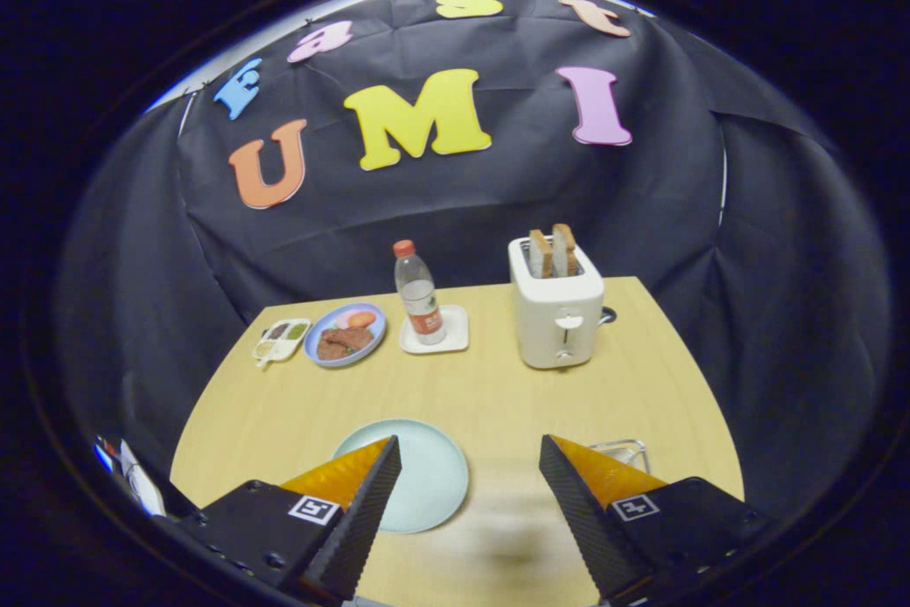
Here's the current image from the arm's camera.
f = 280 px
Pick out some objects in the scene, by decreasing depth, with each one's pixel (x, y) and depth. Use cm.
- white square tray: [455, 318], 59.6 cm
- brown meat: [356, 339], 54.5 cm
- brown meat: [326, 351], 52.9 cm
- plastic bottle: [413, 279], 44.0 cm
- bread slice: [540, 251], 40.8 cm
- bread slice: [564, 244], 40.1 cm
- white toaster: [557, 321], 37.1 cm
- light blue plate: [432, 482], 30.9 cm

